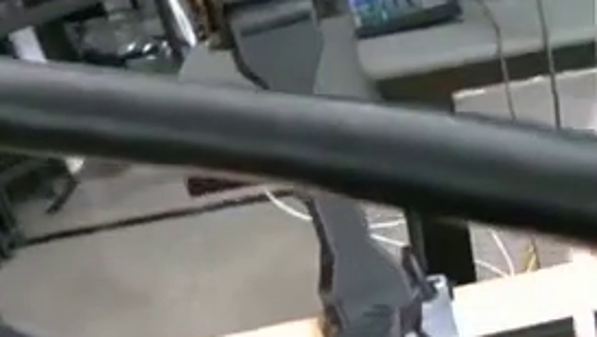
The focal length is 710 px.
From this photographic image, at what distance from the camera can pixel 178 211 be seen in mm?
2942

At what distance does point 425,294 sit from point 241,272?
167.9cm

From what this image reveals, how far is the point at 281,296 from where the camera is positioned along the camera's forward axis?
2228 millimetres

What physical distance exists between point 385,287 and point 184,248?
6.961ft

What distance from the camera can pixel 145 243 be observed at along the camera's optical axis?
2744 mm

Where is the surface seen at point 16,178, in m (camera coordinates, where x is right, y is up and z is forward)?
(-1.065, -0.045, 3.009)

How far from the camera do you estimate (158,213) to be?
116.75 inches

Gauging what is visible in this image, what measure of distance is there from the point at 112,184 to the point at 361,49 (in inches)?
98.05

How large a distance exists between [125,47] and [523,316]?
3.06 metres

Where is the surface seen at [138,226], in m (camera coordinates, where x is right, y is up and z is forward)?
(-0.594, -0.228, 2.887)

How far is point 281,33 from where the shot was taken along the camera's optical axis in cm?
56.5

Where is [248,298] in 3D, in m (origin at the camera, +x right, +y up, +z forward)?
(-0.148, -0.408, 2.265)

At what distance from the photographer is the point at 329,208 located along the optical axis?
1.940 ft

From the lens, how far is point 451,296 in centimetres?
77.7

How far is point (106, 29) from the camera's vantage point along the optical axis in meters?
3.48

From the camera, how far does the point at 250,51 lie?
1.855 feet
